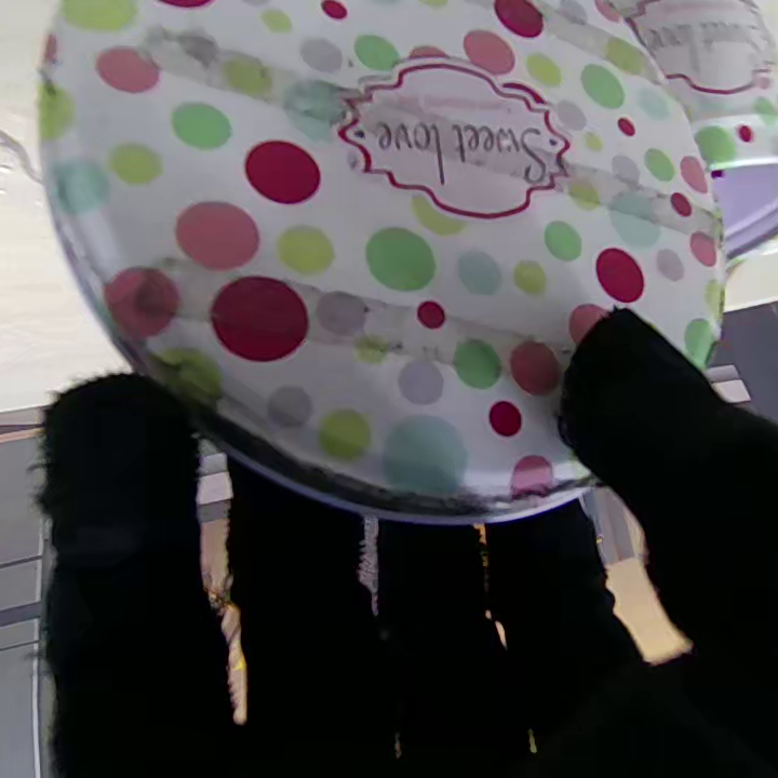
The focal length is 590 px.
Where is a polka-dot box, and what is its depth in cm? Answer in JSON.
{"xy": [377, 185], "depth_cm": 8.8}
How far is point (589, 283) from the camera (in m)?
0.100
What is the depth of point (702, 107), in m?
0.154
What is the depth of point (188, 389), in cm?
7.5
